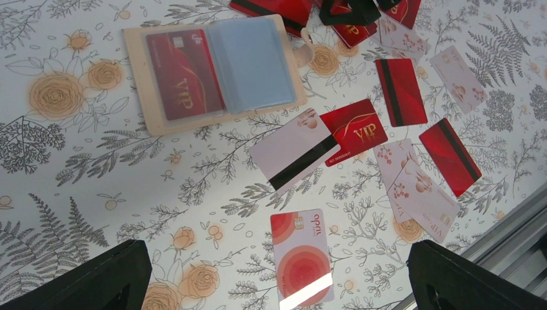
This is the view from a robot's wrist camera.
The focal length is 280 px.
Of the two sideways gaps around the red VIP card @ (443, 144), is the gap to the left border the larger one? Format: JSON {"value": "yes"}
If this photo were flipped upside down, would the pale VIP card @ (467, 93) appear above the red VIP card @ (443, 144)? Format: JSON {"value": "no"}
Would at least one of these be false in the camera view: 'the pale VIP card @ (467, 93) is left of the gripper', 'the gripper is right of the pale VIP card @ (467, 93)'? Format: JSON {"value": "yes"}
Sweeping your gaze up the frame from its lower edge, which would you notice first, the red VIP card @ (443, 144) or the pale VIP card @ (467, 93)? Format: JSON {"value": "the red VIP card"}
